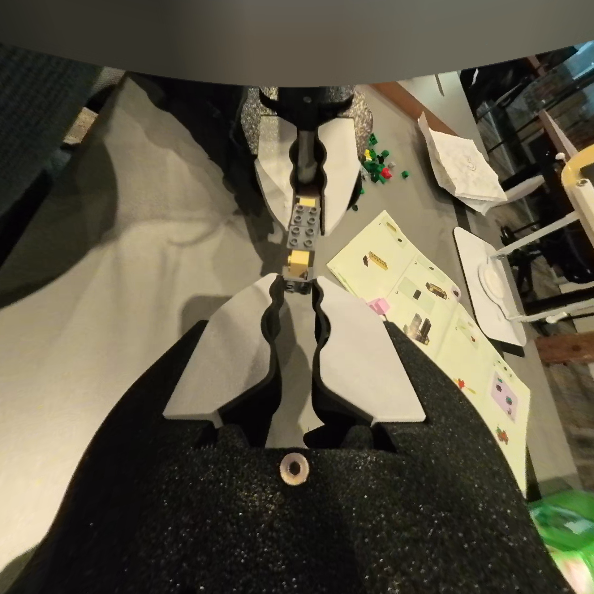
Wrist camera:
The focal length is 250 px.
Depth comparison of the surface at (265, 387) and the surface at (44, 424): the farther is the surface at (44, 424).
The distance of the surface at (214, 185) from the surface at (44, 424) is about 223 millimeters.
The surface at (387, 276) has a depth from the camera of 339 millimeters.
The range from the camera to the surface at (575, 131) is 3355 millimeters.
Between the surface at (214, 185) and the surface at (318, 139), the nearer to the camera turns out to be the surface at (318, 139).
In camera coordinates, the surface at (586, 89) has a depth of 3338 millimeters.
